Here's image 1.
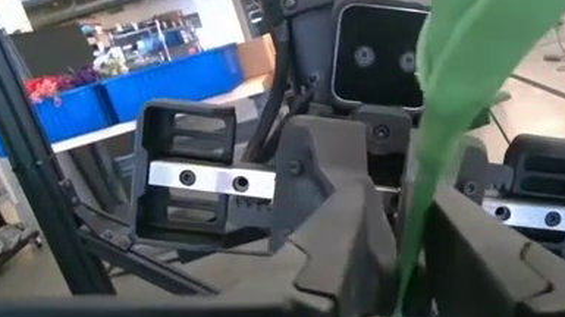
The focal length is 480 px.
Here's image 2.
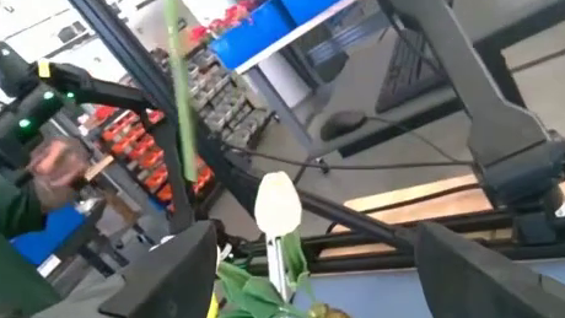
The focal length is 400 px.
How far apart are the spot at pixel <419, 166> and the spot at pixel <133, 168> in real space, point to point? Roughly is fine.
3.2 metres
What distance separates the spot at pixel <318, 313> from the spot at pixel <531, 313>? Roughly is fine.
0.4 metres
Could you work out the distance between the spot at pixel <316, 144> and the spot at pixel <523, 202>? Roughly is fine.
0.6 metres
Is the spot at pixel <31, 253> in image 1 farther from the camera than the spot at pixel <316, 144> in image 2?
Yes
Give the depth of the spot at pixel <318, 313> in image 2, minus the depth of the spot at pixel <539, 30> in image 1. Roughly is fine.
0.4 metres
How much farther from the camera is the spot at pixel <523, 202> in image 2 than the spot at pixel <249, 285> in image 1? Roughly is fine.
0.4 metres
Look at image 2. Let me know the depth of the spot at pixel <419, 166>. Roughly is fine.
0.8 metres
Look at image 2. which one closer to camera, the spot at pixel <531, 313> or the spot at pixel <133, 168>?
The spot at pixel <531, 313>
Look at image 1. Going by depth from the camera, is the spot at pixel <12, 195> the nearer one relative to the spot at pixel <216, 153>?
No
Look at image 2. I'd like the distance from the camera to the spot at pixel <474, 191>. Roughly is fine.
0.6 metres
